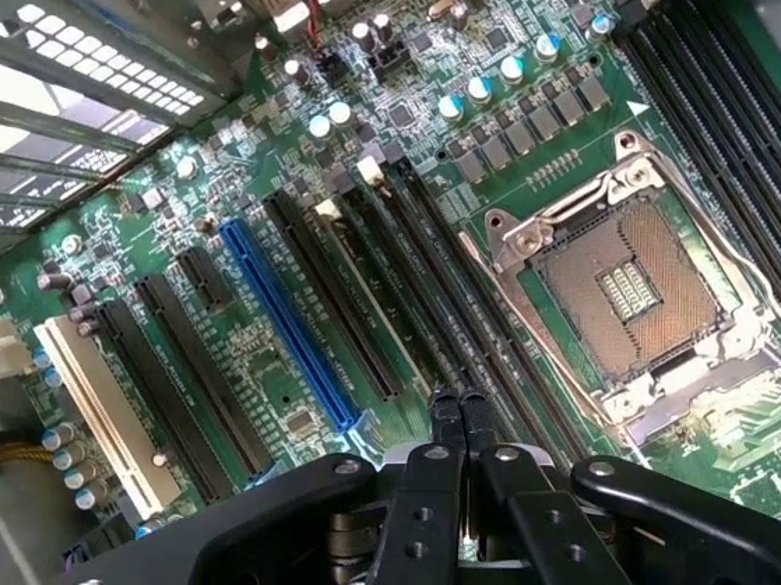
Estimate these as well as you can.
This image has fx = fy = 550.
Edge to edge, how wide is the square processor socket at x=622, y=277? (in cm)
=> 4.8 centimetres.
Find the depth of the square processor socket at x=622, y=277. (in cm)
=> 20.2 centimetres.
